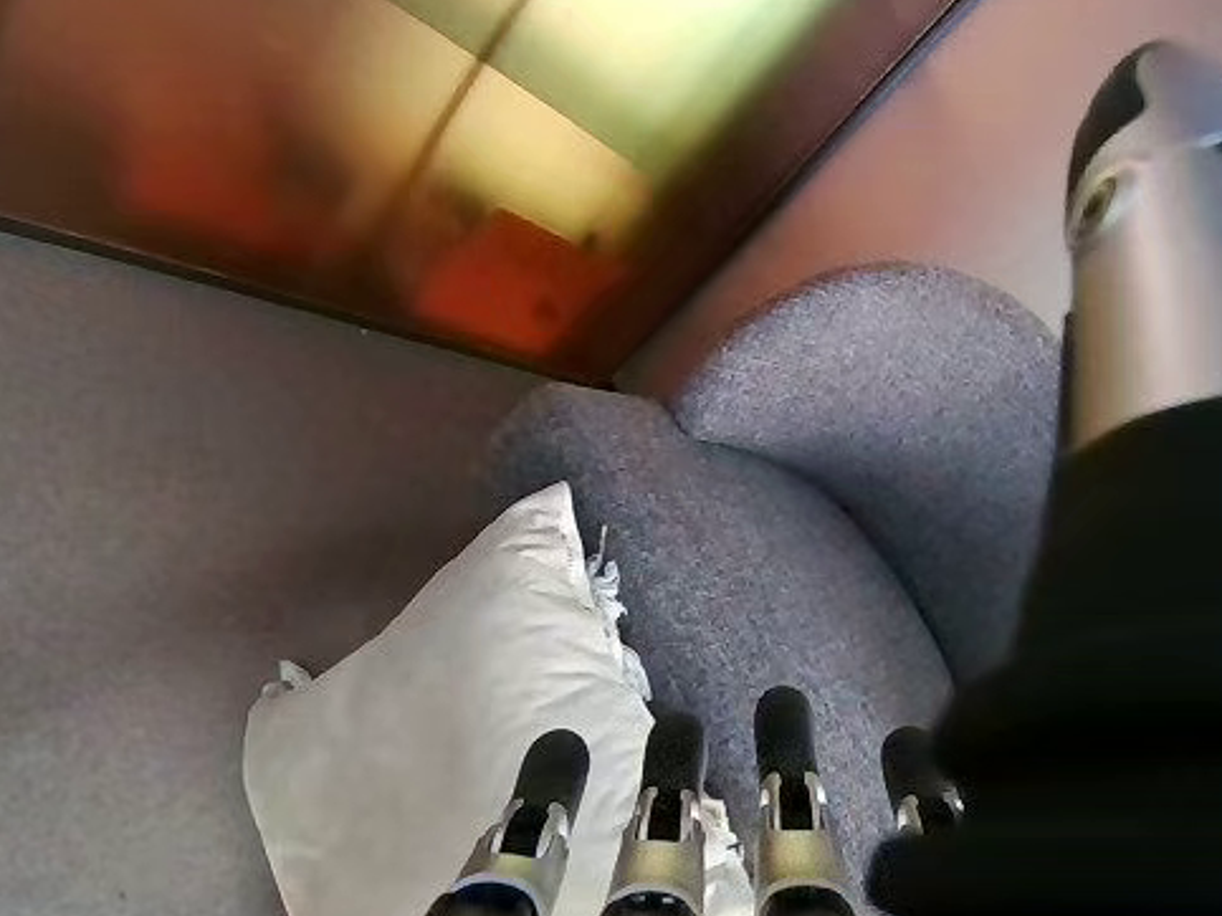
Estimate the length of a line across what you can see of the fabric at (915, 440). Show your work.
Physical size ≈ 37.7 cm
Opposite edges: (851, 512), (1031, 313)
Apparent size = sqrt((1031 - 851)^2 + (512 - 313)^2) = 268 px
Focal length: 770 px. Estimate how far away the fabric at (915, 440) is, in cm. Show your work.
Distance from the camera = focal length * physical size / apparent size = 770 * 37.7 / 268 = 108.3 cm
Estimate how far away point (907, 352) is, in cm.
103.4
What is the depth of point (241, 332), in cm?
106.8
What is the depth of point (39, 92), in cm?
82.4
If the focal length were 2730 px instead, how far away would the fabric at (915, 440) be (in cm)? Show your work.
Distance from the camera = focal length * physical size / apparent size = 2730 * 37.7 / 268 = 384.0 cm
